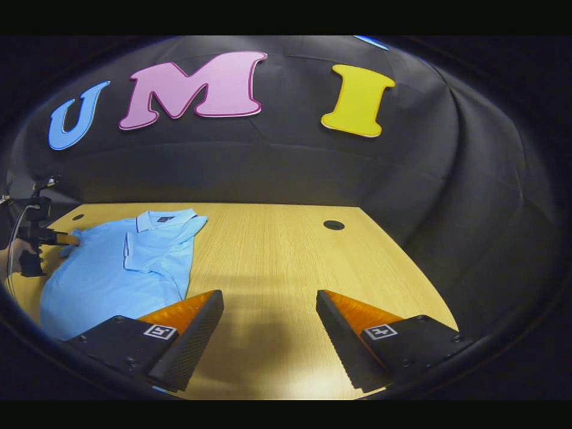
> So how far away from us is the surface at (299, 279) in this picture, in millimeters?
It's roughly 278 millimeters from the lens.
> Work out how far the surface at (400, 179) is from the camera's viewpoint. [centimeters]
It's roughly 51.0 centimeters from the lens.
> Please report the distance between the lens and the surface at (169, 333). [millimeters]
Roughly 54 millimeters from the viewpoint.
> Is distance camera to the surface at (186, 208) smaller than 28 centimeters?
No.
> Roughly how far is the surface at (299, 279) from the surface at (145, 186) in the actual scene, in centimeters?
approx 59.7 centimeters
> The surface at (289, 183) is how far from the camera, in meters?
0.544 meters or so.
